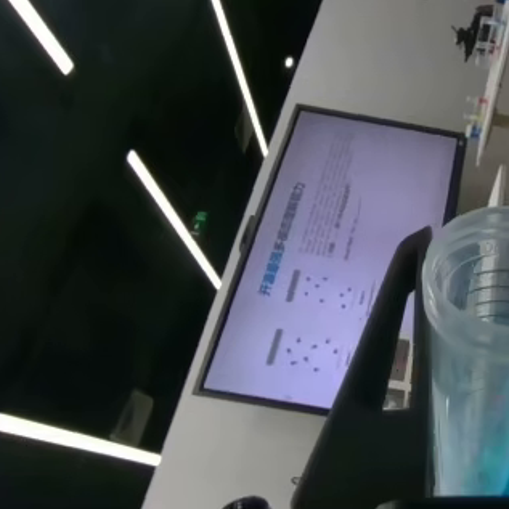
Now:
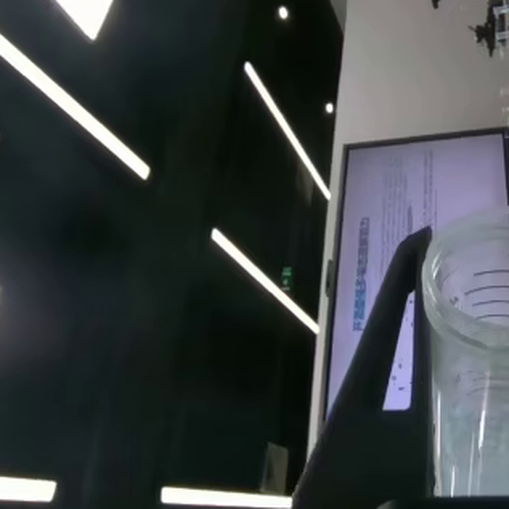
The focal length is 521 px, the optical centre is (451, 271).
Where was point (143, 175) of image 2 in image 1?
[65, 70]
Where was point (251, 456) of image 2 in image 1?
[108, 402]
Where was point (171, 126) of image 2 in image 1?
[111, 28]
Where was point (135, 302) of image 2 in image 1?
[19, 205]
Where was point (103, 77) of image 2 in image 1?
out of view
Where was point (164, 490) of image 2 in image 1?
out of view
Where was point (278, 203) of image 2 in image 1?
[210, 143]
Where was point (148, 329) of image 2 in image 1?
[27, 238]
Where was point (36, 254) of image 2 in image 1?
out of view
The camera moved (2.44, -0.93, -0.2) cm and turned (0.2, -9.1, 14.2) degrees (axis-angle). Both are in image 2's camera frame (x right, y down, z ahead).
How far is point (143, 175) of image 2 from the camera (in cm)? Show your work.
In image 1: (65, 70)
Lens distortion: too large to triangulate
Depth by eye ≈ 368.3 cm
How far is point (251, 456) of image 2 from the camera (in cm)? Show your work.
In image 1: (108, 402)
Lens distortion: small
Corrected for the turn = (108, 402) rotated by (-0.2, 9.1, -14.2) degrees = (253, 458)
Disparity in x = 253 - 251 = 2 px, too small to triangulate
Depth by eye ≈ 417.6 cm
